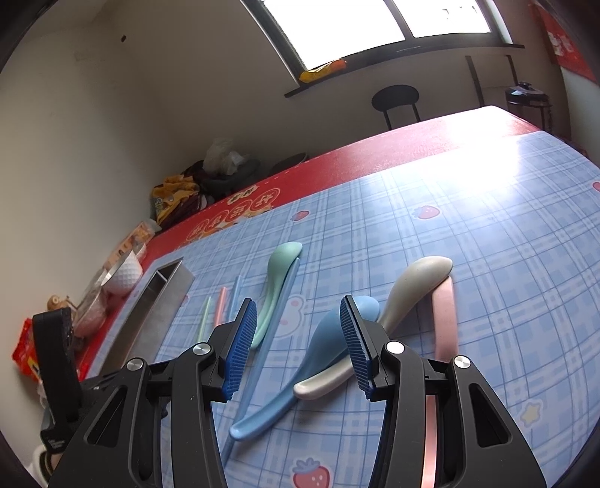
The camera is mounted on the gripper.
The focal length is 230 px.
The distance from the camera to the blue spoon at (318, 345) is 5.9 in.
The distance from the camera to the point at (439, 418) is 2.0 in.
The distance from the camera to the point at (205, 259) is 15.4 in.
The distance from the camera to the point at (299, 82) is 38.1 in.
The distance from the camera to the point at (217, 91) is 40.2 in.
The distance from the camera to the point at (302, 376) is 5.6 in.
